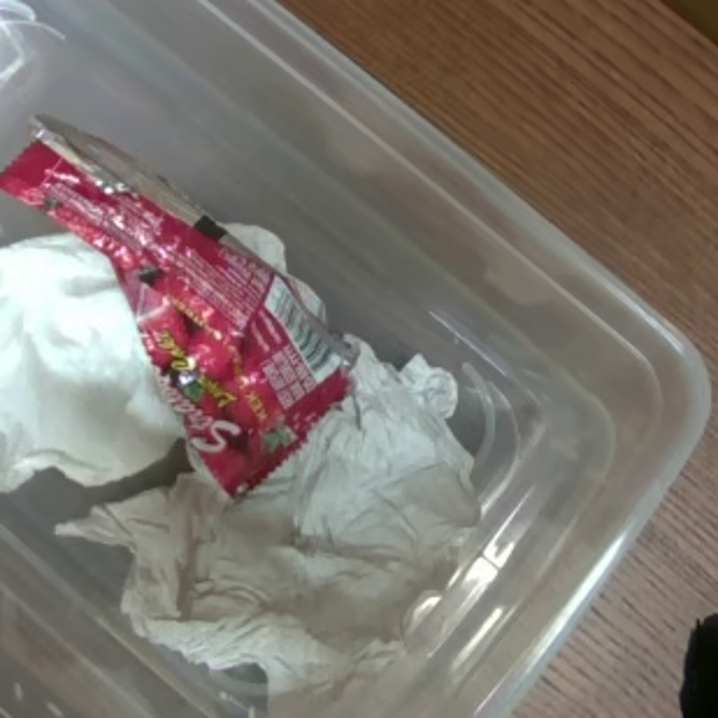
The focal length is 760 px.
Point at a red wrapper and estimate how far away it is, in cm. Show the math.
Pixel: (245, 354)
Endpoints: (37, 129), (303, 440)
Apparent size = sqrt((303 - 37)^2 + (440 - 129)^2) = 409 px
Real size: about 12.9 cm
Depth = focal length * real size / apparent size = 760 * 12.9 / 409 = 24.0 cm
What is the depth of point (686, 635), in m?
0.278
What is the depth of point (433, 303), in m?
0.287
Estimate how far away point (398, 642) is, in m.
0.261
